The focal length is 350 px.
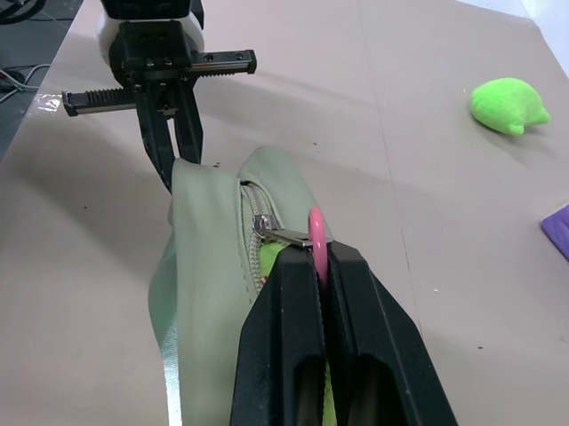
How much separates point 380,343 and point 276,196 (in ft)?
0.261

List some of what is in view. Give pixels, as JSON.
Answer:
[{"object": "pink ring", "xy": [315, 241]}]

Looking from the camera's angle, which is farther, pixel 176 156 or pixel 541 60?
pixel 541 60

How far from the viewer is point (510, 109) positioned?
467 millimetres

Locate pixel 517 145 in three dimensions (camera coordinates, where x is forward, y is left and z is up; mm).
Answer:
(488, -336, 96)

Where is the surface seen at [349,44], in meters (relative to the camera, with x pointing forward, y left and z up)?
(0.524, -0.106, 0.254)

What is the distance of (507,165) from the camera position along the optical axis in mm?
464

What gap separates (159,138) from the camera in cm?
19.9

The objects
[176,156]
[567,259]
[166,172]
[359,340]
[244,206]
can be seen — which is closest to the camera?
[359,340]

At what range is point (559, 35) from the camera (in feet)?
2.097

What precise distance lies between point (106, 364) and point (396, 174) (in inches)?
13.70

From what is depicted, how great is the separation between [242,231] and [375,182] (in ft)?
1.015

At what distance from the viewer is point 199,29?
0.233 m

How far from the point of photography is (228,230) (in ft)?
0.389

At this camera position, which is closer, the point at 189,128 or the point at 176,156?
the point at 189,128

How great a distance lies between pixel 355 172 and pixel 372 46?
258mm

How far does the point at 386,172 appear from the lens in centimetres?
41.2

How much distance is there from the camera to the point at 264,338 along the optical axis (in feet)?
0.208
